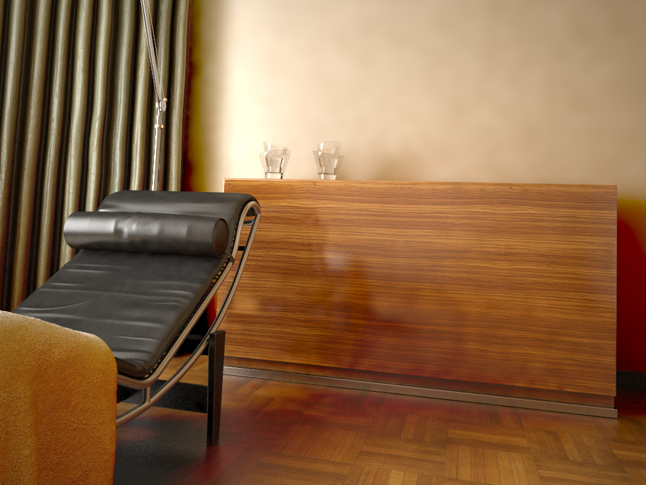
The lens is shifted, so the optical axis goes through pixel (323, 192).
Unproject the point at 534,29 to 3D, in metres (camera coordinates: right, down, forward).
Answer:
(1.04, -0.80, 2.74)

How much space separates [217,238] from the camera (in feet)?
5.88

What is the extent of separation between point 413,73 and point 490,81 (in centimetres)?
38

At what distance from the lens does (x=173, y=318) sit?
5.17 ft

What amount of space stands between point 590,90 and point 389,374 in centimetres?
162

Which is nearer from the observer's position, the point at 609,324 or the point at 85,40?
the point at 609,324

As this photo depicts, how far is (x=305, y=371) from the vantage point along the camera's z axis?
2466mm

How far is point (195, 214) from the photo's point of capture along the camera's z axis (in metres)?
1.96

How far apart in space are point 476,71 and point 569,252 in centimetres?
104

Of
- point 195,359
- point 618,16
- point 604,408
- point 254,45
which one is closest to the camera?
point 195,359

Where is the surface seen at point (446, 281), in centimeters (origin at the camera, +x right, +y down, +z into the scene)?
(52, 37, 232)

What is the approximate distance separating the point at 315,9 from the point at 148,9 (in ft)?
2.87

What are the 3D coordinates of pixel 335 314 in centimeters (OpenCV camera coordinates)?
(6, 53, 242)

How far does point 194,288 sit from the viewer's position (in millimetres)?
1702

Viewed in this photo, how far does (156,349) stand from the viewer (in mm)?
1472

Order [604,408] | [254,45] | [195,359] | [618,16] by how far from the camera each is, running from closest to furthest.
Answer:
[195,359] → [604,408] → [618,16] → [254,45]

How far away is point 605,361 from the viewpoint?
215 cm

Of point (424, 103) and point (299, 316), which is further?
point (424, 103)

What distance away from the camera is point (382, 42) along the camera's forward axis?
9.58 ft

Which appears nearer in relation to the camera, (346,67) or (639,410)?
(639,410)

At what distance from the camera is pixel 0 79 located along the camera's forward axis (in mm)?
2595

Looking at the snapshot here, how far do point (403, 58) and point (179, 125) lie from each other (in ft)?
4.00

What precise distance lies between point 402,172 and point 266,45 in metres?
1.04
